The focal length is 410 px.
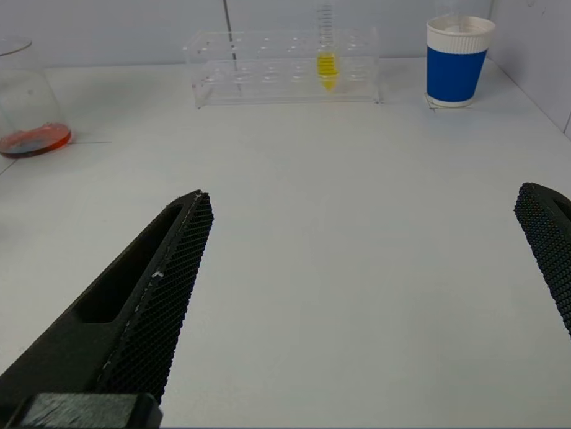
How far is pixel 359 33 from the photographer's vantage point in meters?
0.62

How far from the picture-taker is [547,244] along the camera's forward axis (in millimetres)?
99

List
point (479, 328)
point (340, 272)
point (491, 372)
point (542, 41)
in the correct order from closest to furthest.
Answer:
point (491, 372) < point (479, 328) < point (340, 272) < point (542, 41)

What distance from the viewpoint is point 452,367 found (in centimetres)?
22.0

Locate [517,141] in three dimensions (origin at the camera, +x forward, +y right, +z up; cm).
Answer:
(40.5, 24.8, 7.8)

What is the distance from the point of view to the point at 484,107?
474 millimetres

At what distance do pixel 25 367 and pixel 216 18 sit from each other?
654mm

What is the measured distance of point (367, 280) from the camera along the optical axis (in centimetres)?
27.8

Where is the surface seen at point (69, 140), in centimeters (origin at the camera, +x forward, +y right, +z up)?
(48.9, -24.4, 8.4)

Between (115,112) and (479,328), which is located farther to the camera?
(115,112)

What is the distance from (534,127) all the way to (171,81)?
495 mm

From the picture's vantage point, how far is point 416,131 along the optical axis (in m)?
0.44

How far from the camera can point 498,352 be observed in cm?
22.3

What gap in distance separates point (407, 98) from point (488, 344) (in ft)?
1.20

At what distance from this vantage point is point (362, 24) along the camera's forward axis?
62.1 cm

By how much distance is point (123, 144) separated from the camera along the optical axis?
1.551ft

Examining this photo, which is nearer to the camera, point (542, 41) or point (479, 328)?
point (479, 328)

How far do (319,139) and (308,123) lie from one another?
0.04 meters

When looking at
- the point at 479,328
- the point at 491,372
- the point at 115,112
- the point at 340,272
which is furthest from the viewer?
the point at 115,112

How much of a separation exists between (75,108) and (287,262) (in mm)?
420

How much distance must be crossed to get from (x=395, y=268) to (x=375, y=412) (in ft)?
0.35

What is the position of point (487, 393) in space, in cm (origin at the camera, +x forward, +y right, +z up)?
(20.5, 10.9, -9.7)

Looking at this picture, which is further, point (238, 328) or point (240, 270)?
point (240, 270)
